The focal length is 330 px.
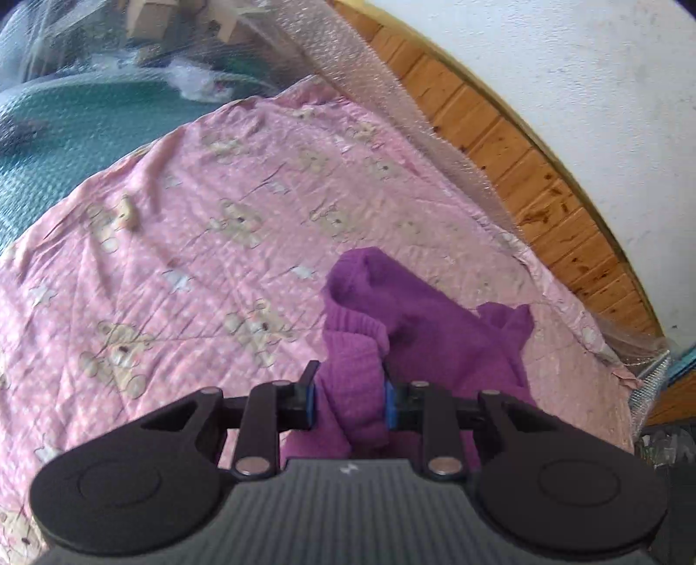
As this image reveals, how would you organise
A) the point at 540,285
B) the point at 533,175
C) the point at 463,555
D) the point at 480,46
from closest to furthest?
the point at 463,555, the point at 480,46, the point at 533,175, the point at 540,285

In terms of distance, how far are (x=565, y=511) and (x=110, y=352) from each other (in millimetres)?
265

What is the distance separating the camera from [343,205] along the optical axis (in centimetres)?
42.1

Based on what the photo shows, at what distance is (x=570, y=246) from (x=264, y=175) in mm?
670

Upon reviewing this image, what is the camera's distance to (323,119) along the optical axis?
1.597 feet

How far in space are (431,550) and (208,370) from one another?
228 mm

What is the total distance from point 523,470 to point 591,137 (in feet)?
2.22

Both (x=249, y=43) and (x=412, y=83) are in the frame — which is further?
(x=412, y=83)

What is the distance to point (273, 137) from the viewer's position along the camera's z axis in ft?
1.37

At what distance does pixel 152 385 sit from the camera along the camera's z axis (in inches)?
7.80

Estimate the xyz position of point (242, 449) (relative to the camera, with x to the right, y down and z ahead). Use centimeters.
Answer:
(-2.5, 3.5, 6.5)

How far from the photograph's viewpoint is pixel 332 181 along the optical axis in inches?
17.17

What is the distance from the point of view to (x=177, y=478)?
0.05 meters

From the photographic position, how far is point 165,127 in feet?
1.08

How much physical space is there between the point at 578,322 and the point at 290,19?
34.66 inches

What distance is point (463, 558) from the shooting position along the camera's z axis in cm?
3.6

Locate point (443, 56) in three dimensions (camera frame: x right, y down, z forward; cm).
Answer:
(16.0, -40.8, 42.7)

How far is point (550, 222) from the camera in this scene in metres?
0.60

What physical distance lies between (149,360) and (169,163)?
0.22 meters

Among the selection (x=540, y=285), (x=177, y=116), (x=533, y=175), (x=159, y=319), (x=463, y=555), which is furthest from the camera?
(x=540, y=285)

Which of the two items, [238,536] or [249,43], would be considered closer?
[238,536]

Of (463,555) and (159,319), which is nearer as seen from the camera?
(463,555)

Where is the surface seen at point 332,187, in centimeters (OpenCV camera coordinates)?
(-2.5, -14.7, 42.9)
